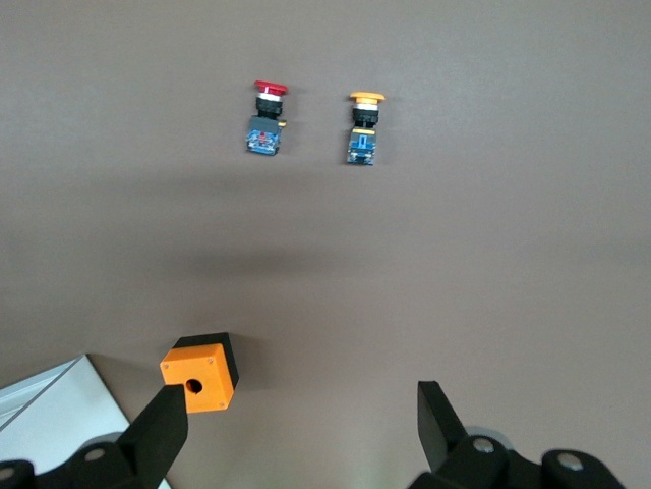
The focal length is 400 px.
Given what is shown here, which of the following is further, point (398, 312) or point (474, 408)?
point (474, 408)

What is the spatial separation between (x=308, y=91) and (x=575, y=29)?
0.299m

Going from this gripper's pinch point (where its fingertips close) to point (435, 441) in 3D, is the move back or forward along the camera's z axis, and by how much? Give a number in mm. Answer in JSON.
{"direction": "back", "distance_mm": 40}

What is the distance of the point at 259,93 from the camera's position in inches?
16.94

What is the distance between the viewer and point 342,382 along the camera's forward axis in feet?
1.837

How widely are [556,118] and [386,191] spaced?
8.37 inches

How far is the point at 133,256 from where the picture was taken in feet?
1.688

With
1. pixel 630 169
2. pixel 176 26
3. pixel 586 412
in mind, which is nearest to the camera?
pixel 176 26

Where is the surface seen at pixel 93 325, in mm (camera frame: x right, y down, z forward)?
(-328, 111, 545)

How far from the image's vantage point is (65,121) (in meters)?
0.469

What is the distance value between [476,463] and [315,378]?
0.484m

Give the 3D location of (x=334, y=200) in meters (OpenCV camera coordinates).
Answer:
(0.008, -0.057, 0.487)

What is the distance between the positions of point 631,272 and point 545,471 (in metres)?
0.528

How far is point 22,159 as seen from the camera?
0.483 meters

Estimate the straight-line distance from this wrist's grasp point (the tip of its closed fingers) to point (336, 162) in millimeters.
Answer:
350

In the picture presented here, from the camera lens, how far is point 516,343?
1.756 ft

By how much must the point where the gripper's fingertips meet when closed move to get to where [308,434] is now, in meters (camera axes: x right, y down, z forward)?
(-0.018, 0.222, 0.424)

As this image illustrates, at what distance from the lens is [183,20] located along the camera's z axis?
435mm

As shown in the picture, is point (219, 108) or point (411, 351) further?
point (411, 351)

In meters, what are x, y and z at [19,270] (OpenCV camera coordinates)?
(-0.414, 0.033, 0.524)

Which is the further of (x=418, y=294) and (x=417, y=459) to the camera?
(x=417, y=459)

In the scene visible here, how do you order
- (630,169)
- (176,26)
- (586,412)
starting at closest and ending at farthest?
(176,26), (630,169), (586,412)

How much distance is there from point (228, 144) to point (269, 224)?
0.108 m

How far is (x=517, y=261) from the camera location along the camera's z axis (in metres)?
0.502

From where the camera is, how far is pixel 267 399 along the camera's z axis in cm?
57.2

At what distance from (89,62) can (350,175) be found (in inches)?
12.97

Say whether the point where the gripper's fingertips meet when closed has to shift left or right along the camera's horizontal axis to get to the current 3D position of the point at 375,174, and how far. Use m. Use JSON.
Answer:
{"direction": "right", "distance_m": 0.069}
